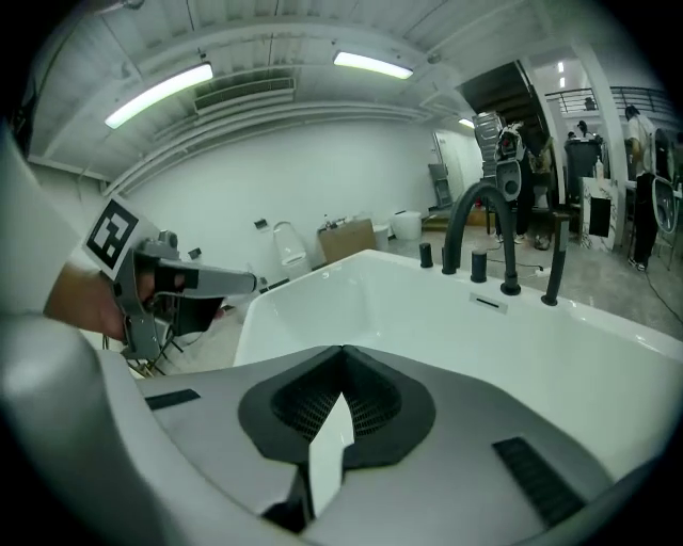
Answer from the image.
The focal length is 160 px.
What distance is there between the faucet at pixel 455,229 and the spot at 292,193?
Answer: About 2.54 meters.
is the camera less than 0.7 meters away from the faucet at pixel 455,229
Answer: Yes.
Depth comparison between the spot at 448,160 and the spot at 204,262: which is farther?
Answer: The spot at 448,160.
closer to camera: the spot at 287,268 or the spot at 292,193?
Answer: The spot at 287,268.
Guess how far the spot at 223,182 is from the lens.
Answer: About 1.97 meters.
How much is the distance from the spot at 304,337 to the spot at 223,182?
Answer: About 2.58 meters.
What's the range from the camera to the spot at 304,337?
Answer: About 0.85 meters.
What distance is the spot at 401,163 from the camera at?
Answer: About 3.03 meters.
